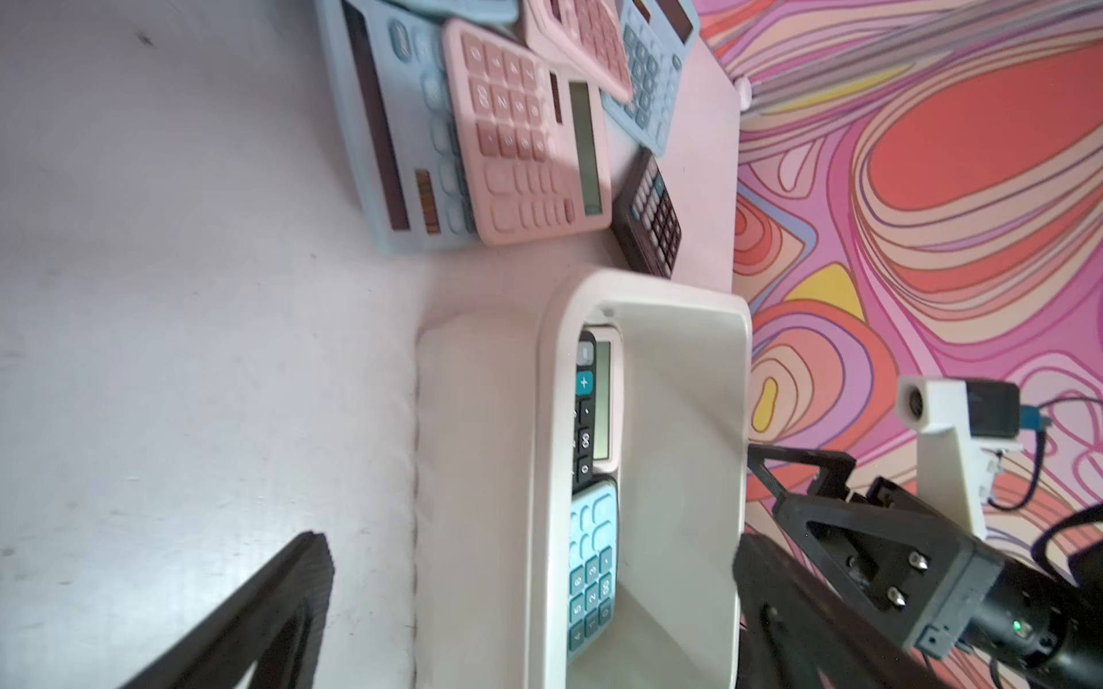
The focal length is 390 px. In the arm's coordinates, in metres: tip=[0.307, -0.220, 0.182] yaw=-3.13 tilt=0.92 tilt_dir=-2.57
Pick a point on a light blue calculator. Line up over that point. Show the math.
Light blue calculator: pixel (592, 596)
Going straight down, the gripper lands at: (322, 433)
Gap right in the picture ≈ 0.176 m
Gap up in the picture ≈ -0.150 m
Picture right, in the arm's axes = (cos(yaw), sin(yaw)) = (cos(-3.13), sin(-3.13)) = (-1.000, -0.012)
Picture up, in the arm's axes = (-sin(yaw), cos(yaw)) = (0.012, -1.000)
Move = gap right · picture right + gap up · picture up = 0.176 · (-1.000, -0.012) + (-0.150) · (0.012, -1.000) = (-0.178, 0.148) m
New position = tip + move = (0.307, -0.220) + (-0.178, 0.148) = (0.129, -0.072) m
Distance to move = √((-0.178)² + 0.148²) = 0.231 m
Lined up before the move (within 0.02 m)? 0.231 ≥ 0.02, so no
